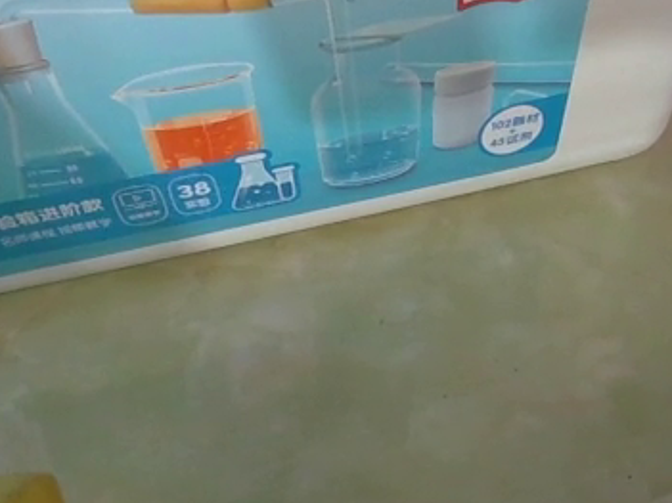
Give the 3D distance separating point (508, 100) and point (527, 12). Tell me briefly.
It comes to 28 mm.
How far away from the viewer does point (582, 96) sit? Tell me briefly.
200 mm or so.
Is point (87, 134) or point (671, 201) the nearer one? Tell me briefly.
Looks like point (87, 134).
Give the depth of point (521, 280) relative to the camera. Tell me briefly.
The camera is 207 mm from point (521, 280).
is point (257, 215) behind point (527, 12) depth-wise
Yes.
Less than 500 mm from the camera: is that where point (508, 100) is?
Yes.
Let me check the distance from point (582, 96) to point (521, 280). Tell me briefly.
That's roughly 54 mm.
